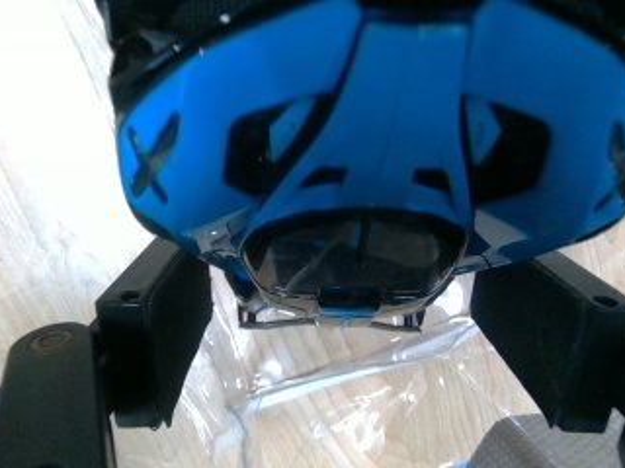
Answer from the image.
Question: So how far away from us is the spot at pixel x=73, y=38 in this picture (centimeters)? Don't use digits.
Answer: Eighteen centimetres.

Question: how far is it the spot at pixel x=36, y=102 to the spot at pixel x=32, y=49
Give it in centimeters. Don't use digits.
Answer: Two centimetres.

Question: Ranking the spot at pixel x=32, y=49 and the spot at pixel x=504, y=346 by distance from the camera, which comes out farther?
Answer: The spot at pixel x=32, y=49.

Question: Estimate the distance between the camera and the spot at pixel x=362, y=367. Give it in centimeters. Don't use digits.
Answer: Twenty-six centimetres.

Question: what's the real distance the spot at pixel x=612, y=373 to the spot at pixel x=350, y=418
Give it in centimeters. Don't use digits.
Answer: Twenty-two centimetres.

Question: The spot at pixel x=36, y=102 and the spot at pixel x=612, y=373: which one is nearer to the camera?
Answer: The spot at pixel x=612, y=373.

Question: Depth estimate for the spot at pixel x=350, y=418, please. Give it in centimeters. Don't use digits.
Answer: Twenty-seven centimetres.

